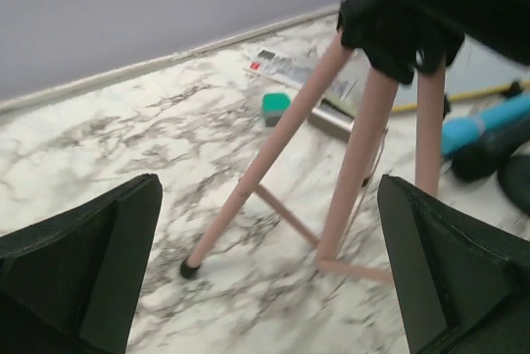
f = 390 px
Which way is the pink leg located at [336, 56], left or right of the gripper jaws?
right
Quick sanity check: is the green eraser closer than 300 mm to the end effector tips?
nope
Along the gripper's pointing direction, would the pink leg located at [336, 56] lie beyond a 47 mm advance?
yep
